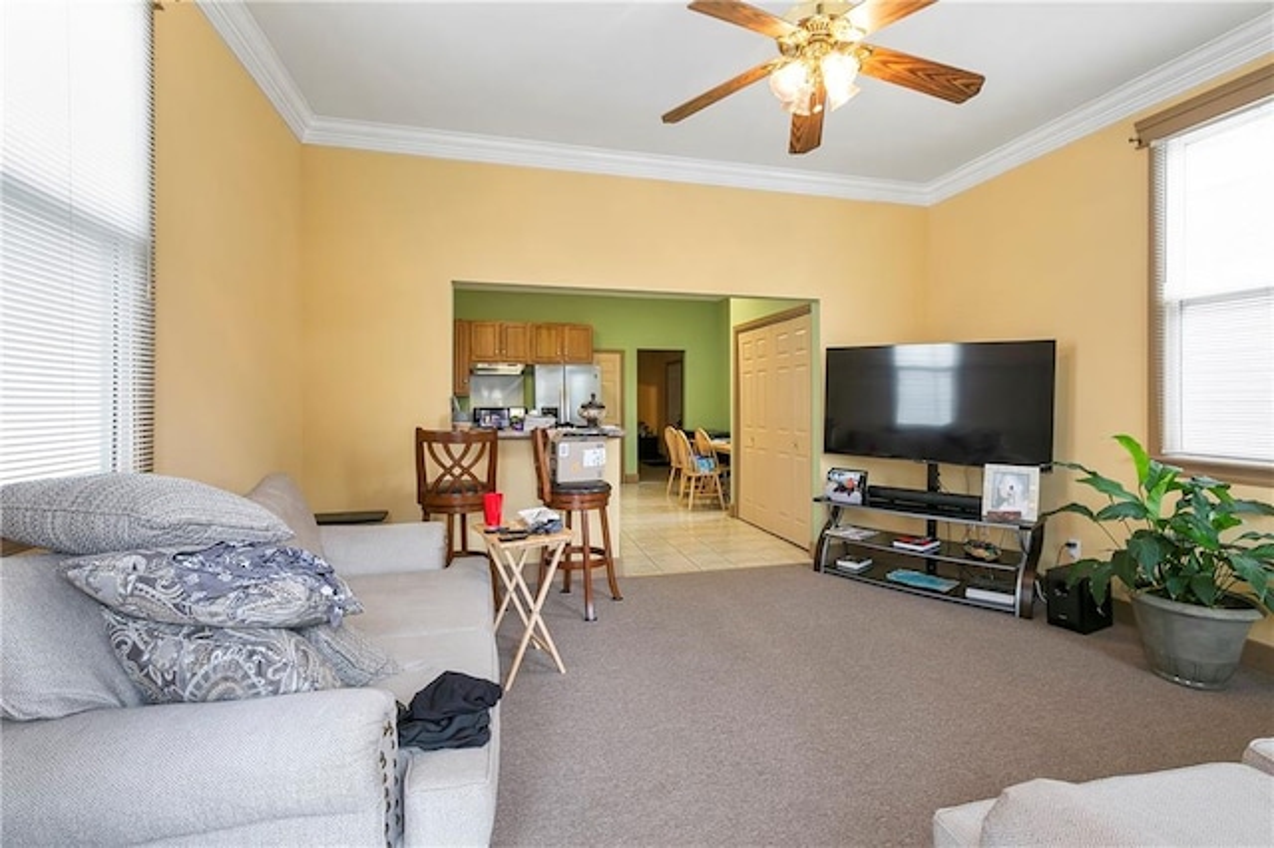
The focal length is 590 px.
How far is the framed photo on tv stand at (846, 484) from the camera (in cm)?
426.8
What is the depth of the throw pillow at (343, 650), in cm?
151.0
